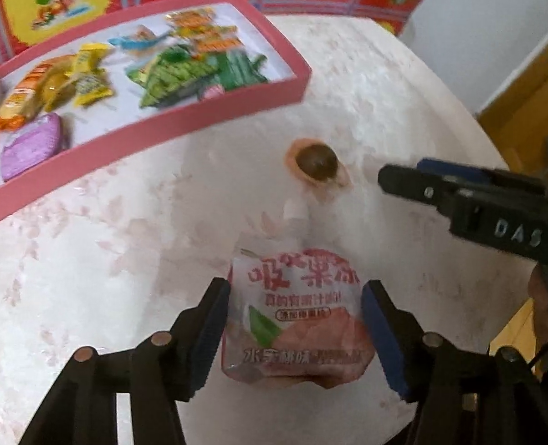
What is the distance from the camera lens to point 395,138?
21.4 cm

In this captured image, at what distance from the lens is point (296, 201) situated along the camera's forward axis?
0.565 ft

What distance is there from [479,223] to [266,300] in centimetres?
9.1

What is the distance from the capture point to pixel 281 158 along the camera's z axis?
0.602 ft

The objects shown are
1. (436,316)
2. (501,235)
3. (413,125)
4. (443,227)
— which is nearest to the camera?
(501,235)

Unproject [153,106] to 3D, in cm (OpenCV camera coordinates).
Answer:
(-8.3, -7.7, 16.5)

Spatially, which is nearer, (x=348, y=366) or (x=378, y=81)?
(x=348, y=366)

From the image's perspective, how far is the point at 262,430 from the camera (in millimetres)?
116

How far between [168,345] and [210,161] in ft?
0.41

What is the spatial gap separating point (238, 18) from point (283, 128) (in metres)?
0.16

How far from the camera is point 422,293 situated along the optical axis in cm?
16.2

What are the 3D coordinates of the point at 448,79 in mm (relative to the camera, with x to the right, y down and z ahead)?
(510, -424, 628)

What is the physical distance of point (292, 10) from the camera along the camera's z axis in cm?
28.1

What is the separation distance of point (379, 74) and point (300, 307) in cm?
25.3

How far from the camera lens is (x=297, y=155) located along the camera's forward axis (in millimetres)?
182

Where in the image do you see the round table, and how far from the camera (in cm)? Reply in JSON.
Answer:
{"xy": [124, 265], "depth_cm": 13.8}

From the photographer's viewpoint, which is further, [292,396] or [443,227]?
[443,227]

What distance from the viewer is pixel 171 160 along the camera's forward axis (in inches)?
6.64
